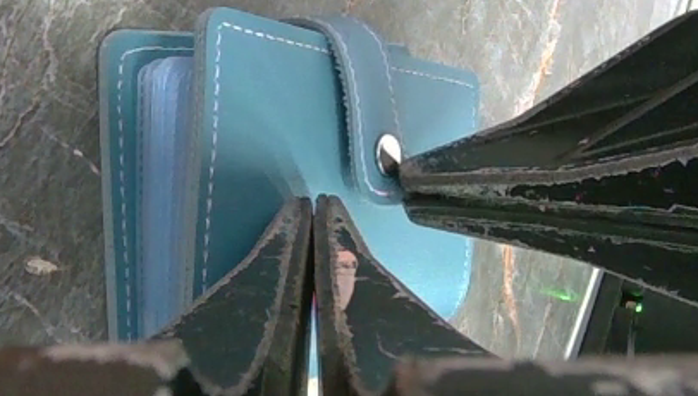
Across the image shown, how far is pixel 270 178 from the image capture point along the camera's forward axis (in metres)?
0.144

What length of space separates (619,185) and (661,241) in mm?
12

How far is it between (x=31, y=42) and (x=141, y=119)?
0.023 meters

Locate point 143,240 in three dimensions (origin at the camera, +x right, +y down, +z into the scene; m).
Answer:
(-0.038, 0.008, 0.136)

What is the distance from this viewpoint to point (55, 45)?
12.5cm

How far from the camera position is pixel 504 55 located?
0.919 feet

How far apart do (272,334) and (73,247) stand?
64 millimetres

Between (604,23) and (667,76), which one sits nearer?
(667,76)

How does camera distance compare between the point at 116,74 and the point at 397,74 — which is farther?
the point at 397,74

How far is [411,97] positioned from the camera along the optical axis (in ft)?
0.599

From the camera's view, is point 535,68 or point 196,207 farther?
point 535,68

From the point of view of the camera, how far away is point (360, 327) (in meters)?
0.084

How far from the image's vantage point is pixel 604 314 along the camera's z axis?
379mm

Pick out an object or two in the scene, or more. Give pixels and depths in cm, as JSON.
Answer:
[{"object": "cover", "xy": [267, 117], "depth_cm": 14.2}]

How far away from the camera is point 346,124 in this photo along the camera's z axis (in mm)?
162

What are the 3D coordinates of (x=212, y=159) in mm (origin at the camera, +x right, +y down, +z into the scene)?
(-24, -7, 130)

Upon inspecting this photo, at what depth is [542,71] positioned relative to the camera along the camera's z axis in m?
0.312

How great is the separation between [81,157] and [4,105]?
0.017 m
